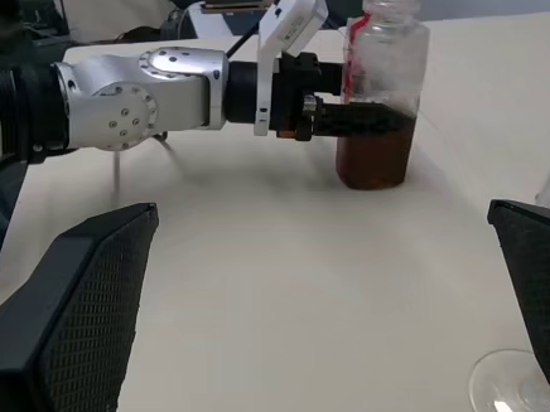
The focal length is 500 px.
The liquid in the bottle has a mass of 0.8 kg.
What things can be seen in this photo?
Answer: A white and black robot arm, a clear bottle of dark liquid, a white table, a clear round glass object and two black gripper fingers.
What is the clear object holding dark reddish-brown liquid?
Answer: A bottle or jar
What is the depth value of pixel (469, 140) in millimetres?
Answer: Approximately 475mm.
Given the little drink at (374, 149) and pixel (445, 357), return the one farther from the camera.
Answer: The little drink at (374, 149) is farther.
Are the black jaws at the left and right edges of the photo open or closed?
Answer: Open
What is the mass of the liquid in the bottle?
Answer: 0.8 kg
Say the depth of pixel (274, 95). Measure in millimetres.
Answer: Maybe 371mm.
In the actual world, pixel (323, 287) is how far from the little drink at (374, 149) in millimetres?
Answer: 126mm
